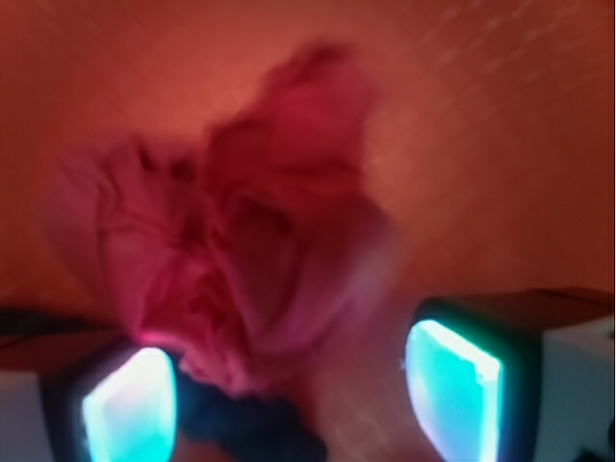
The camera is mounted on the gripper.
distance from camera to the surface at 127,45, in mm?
82
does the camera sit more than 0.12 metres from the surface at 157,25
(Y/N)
N
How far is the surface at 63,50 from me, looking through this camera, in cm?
8.2
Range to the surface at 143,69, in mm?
83
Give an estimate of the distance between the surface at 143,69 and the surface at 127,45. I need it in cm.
0.8
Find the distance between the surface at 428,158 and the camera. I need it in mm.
86
